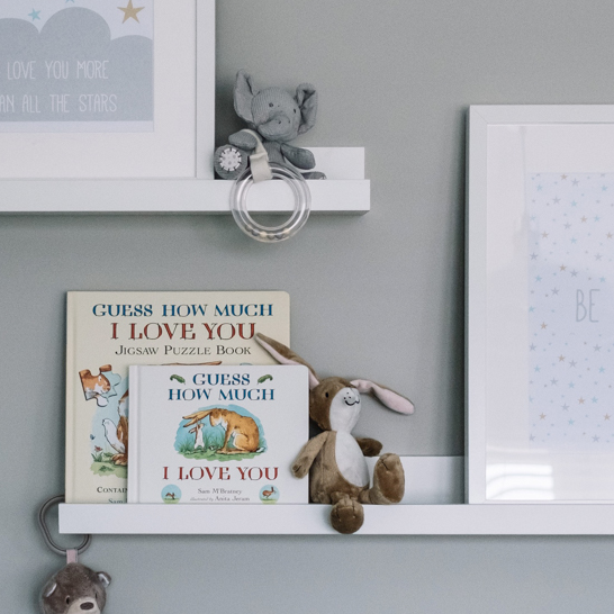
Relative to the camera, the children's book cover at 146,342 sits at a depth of 120.3 cm.
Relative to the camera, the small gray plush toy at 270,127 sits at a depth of 115.8 cm.
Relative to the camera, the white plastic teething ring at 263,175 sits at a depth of 114.4 cm.
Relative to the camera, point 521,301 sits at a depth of 118.9 cm.
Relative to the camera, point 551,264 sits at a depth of 118.8 cm.
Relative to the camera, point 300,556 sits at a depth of 121.4 cm.
